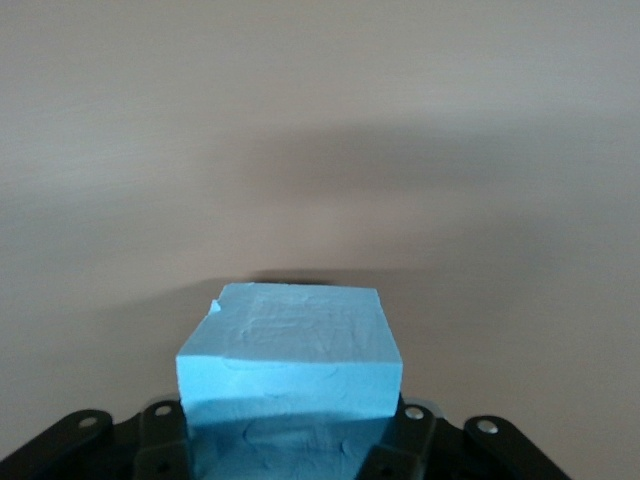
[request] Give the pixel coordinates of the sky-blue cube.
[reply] <290, 350>
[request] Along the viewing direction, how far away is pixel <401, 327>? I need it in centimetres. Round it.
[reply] Its depth is about 19 cm.
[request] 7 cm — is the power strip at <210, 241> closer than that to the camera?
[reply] This photo doesn't show any power strip.
